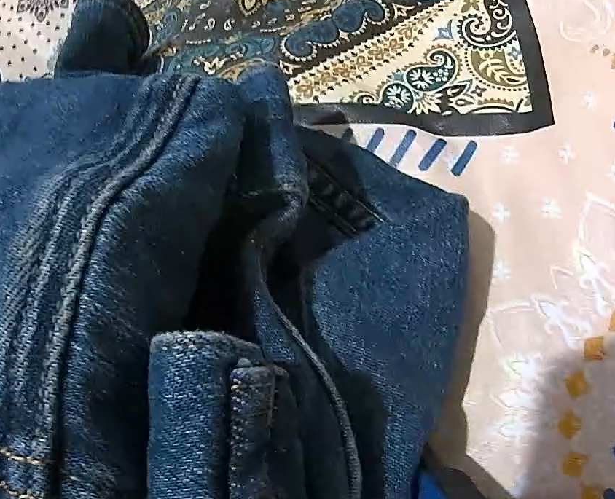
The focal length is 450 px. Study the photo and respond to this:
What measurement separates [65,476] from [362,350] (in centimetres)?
6.4

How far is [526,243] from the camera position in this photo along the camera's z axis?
0.109 m

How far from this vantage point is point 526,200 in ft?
0.367

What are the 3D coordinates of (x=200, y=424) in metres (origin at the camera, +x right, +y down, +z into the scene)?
(-0.016, 0.027, 0.064)

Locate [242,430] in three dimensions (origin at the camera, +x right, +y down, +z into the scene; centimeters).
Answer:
(-0.9, 2.8, 6.5)

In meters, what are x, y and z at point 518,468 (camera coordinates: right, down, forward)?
(0.055, 0.050, 0.093)

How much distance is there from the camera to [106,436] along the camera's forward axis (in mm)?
63

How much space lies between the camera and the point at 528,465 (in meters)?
0.092

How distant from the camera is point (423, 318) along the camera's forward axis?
0.098m

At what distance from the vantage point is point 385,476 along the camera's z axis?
0.290 ft

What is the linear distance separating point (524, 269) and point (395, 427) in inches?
2.07

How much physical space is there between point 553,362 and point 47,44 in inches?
21.30

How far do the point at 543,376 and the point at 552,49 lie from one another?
9.8 cm

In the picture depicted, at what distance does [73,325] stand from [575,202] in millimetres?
116

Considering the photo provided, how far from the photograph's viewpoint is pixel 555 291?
0.101 meters

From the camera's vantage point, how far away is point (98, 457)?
0.202ft

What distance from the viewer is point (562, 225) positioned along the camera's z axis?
10.2 cm
